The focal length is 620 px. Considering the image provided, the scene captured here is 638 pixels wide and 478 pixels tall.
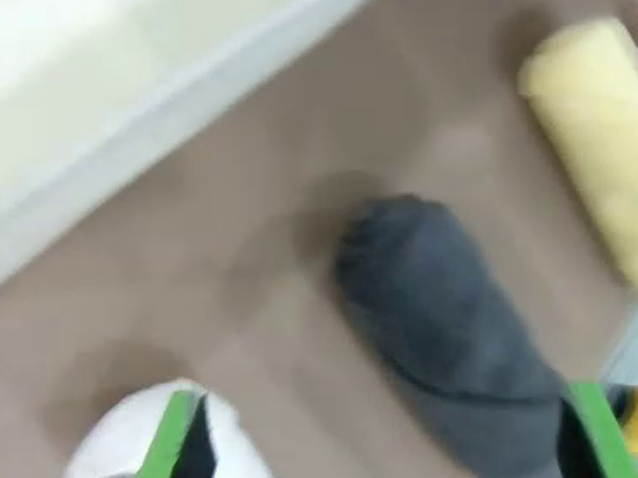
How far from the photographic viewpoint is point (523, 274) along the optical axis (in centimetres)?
41.7

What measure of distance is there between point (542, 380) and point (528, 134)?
185 millimetres

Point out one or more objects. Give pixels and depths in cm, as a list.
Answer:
- dark grey towel (454, 341): 30.4 cm
- tabletop (241, 305): 33.5 cm

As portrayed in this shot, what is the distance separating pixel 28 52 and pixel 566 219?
375 mm

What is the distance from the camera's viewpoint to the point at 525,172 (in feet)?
1.388

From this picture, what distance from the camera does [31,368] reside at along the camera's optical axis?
28.7 centimetres

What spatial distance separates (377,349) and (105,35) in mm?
225

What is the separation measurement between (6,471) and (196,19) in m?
0.262

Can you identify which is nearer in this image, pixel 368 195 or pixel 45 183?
pixel 45 183

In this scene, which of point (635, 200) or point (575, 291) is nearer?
point (635, 200)

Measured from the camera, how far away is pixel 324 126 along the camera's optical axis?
14.24 inches

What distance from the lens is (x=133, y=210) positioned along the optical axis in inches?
12.40

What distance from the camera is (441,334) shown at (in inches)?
11.90

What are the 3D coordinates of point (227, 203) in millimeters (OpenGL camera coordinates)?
(-50, 19, -336)

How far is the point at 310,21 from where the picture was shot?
0.245 m

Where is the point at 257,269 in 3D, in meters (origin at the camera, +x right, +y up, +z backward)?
(-0.034, -0.016, -0.340)

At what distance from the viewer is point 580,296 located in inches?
17.34

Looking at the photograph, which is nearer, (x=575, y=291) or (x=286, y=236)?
(x=286, y=236)
